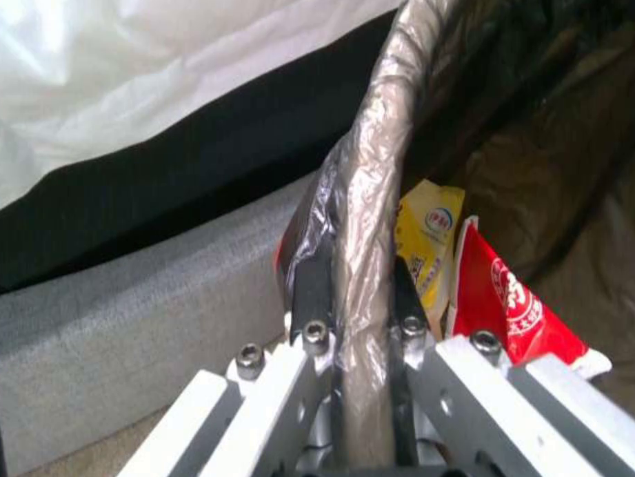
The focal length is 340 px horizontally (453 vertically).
1. Please compare the surface at x=408, y=347 and the red-and-white wrapper at pixel x=518, y=308 and say which is nearer to the camera.
The surface at x=408, y=347.
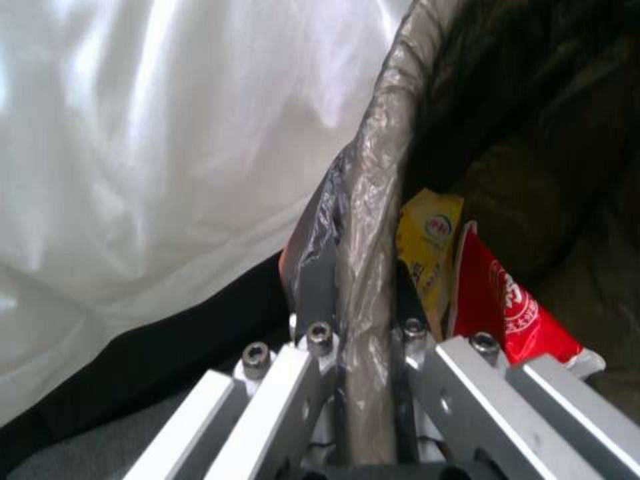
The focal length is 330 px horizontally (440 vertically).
2. Please compare the surface at x=109, y=398 and the surface at x=353, y=103 and say which is nearer to the camera.
The surface at x=353, y=103.
